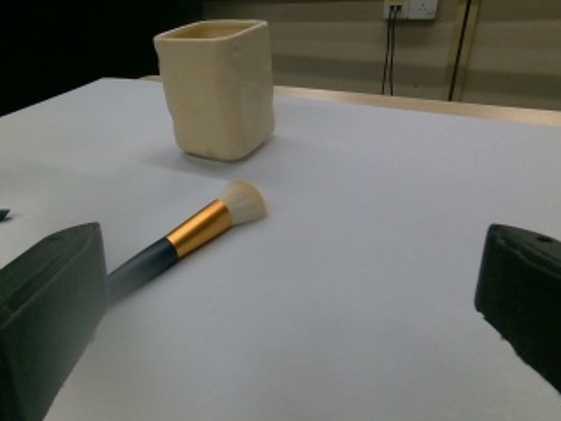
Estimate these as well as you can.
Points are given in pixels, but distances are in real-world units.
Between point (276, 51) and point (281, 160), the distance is 141.0 centimeters.
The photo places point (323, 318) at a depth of 20.4 centimeters.
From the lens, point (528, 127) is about 37.9 centimeters away.
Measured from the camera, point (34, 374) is 5.8 centimeters away.
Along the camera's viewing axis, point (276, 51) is 161.5 centimeters out.
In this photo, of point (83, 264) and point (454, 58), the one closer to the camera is point (83, 264).
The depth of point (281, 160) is 35.3 centimeters.
